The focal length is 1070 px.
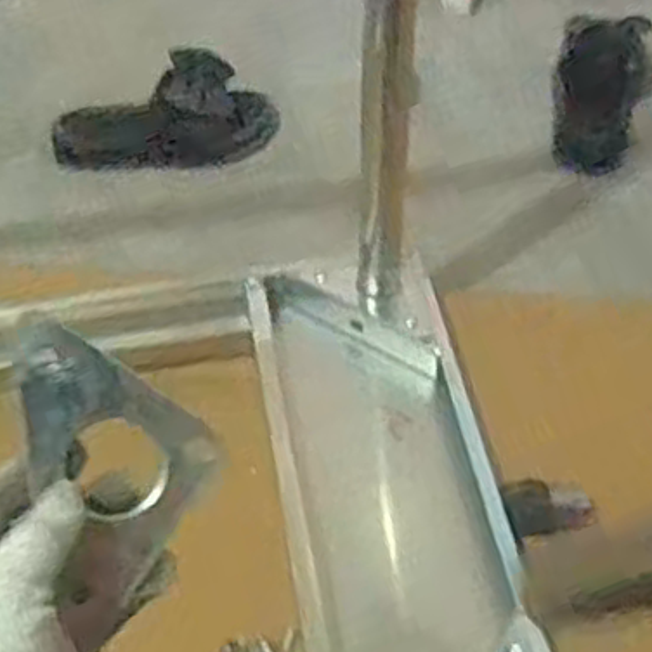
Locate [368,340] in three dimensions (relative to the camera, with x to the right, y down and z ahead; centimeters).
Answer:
(3.7, 1.3, 94.4)

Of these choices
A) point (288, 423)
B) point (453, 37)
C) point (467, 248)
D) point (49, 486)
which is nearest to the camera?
point (49, 486)

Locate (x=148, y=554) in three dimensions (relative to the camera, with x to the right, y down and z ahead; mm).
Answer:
(-72, 92, 441)

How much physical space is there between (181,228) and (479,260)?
0.292m

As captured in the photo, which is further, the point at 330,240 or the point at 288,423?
the point at 330,240

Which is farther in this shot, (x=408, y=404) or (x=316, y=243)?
(x=316, y=243)

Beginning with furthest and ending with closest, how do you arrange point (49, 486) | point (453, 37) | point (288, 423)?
point (453, 37)
point (288, 423)
point (49, 486)

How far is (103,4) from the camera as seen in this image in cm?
141.8

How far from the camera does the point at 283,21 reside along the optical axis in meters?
1.387

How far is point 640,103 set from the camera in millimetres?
1170

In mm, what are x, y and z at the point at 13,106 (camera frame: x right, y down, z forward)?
(-358, -251, 1211)

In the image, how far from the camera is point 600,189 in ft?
3.749

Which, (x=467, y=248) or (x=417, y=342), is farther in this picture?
(x=467, y=248)

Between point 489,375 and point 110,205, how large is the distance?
41.7 cm

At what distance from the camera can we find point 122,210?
1062mm

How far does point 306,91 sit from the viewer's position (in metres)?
1.418

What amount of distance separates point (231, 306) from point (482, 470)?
0.851 ft

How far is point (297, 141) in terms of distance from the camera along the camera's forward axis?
57.35 inches

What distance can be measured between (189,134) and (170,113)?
0.100 feet

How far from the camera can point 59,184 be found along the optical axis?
3.619 feet

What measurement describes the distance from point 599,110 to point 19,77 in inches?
26.39

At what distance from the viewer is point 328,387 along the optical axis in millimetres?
945

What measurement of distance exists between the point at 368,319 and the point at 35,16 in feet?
2.299
